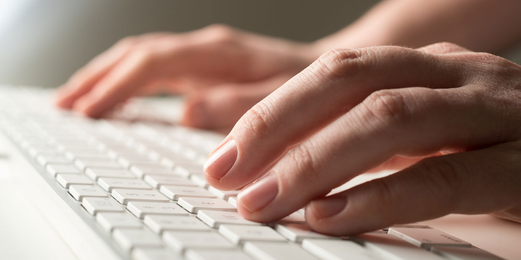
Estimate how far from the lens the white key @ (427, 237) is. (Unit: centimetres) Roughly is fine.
16 cm

